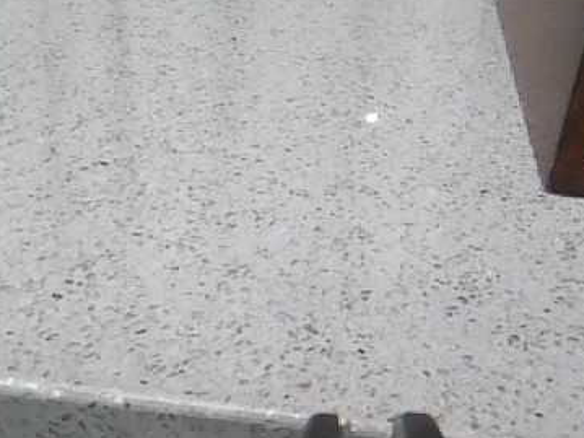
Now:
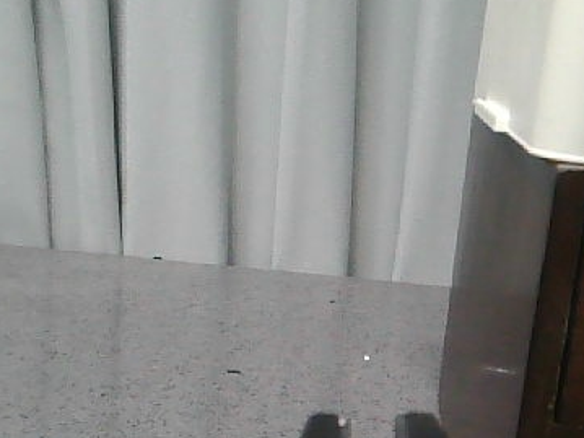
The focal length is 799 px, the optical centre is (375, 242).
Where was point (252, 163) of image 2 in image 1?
out of view
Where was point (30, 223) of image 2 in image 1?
out of view
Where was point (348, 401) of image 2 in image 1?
out of view
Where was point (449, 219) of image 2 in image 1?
out of view
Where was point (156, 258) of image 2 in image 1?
out of view
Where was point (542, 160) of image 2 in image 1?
out of view
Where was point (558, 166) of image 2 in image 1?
out of view
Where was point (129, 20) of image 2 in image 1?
out of view
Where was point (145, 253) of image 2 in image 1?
out of view
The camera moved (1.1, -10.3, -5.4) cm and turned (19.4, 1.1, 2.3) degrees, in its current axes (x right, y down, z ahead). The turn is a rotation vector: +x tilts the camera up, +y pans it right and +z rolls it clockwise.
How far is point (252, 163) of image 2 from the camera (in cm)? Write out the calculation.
In image 1: out of view, so can't triangulate
Estimated depth: about 81.2 cm
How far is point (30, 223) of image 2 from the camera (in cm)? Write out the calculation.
In image 1: out of view, so can't triangulate
Estimated depth: about 81.6 cm
